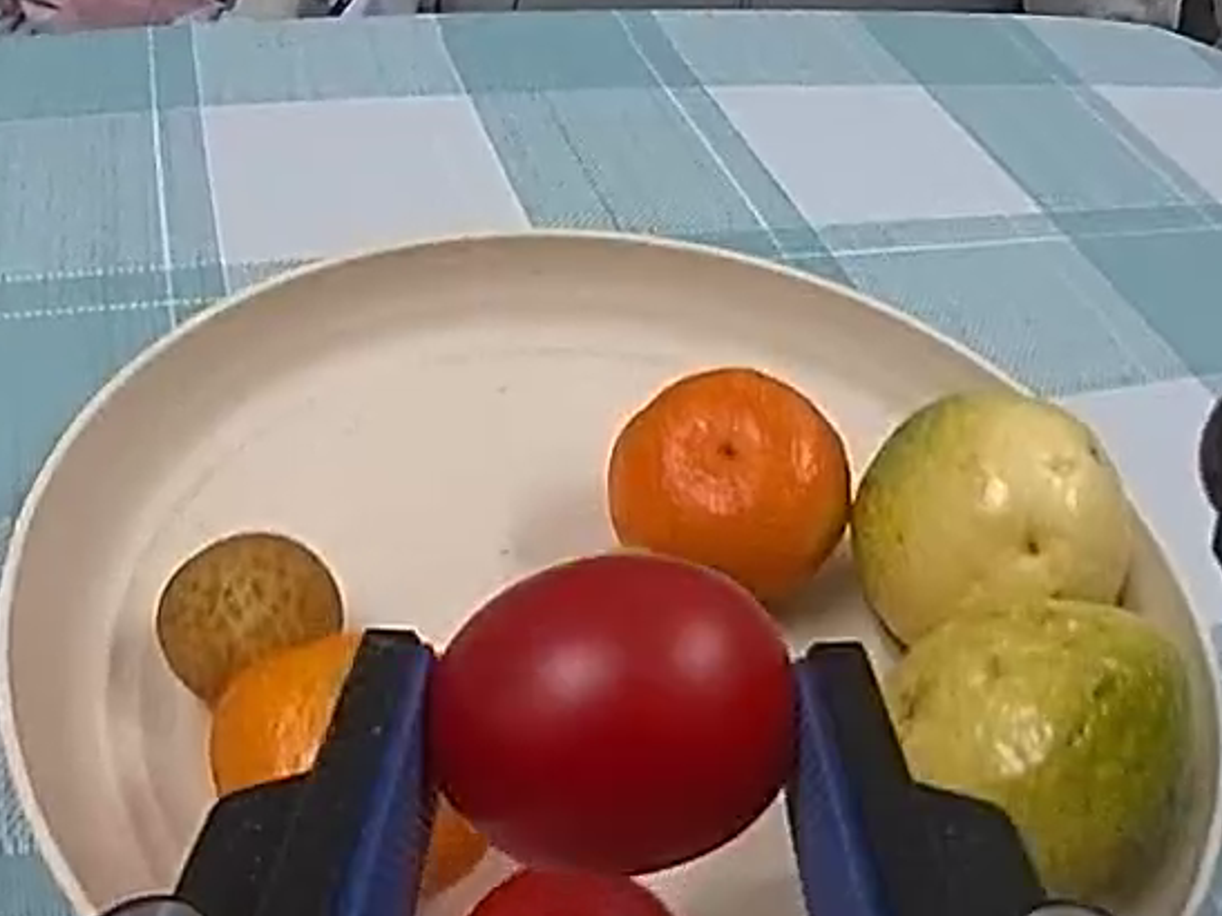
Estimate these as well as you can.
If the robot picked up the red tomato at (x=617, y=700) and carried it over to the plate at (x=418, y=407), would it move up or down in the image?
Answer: up
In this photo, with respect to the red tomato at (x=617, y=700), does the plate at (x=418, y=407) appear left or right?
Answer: left
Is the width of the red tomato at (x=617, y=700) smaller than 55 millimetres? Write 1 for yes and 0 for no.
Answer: 1
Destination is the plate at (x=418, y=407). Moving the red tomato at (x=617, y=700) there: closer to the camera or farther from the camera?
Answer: farther
